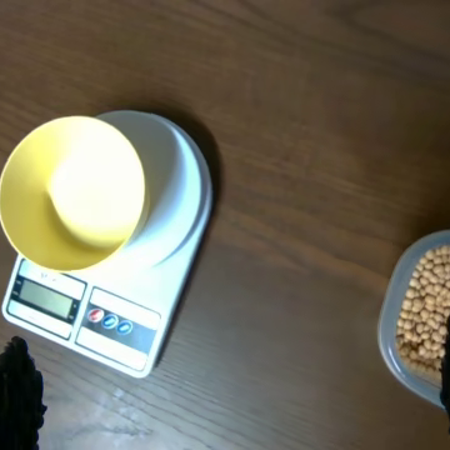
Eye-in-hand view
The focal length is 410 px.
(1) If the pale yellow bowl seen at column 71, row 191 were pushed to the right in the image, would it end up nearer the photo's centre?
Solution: yes
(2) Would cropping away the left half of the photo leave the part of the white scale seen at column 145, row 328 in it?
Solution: no
